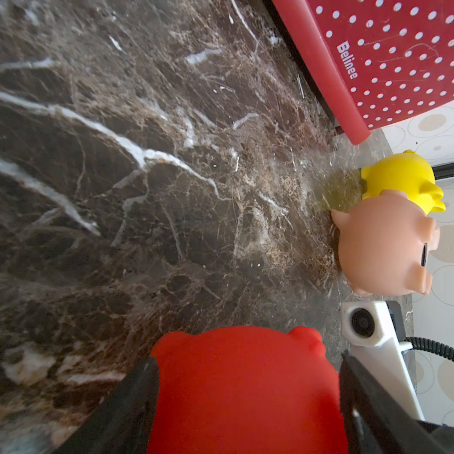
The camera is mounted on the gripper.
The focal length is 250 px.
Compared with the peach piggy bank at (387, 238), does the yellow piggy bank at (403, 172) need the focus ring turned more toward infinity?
yes
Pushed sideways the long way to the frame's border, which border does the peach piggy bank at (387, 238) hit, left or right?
left
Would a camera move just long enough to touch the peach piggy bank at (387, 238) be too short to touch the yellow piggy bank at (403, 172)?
yes
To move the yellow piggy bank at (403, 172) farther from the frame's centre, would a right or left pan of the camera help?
left
